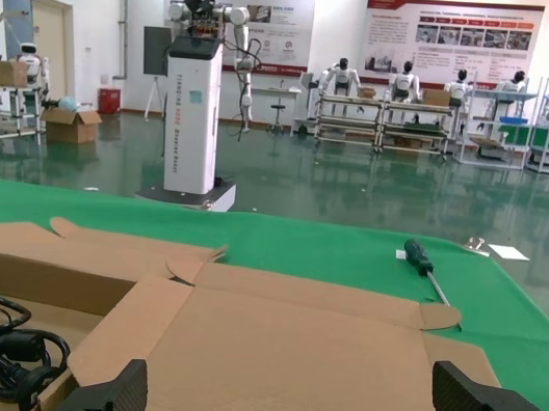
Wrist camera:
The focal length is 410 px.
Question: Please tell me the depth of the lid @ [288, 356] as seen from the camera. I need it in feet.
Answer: About 1.1 feet.

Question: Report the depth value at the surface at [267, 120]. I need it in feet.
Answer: It's roughly 22.7 feet from the lens.

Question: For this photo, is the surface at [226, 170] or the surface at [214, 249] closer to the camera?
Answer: Going with the surface at [214, 249].

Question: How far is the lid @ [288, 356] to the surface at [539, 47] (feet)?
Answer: I get 24.4 feet.

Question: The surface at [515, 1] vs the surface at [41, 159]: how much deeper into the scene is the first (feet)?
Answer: Something like 6.3 feet.

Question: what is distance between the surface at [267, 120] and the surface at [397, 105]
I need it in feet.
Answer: It's about 6.9 feet.

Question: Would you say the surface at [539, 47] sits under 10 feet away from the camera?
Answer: No.

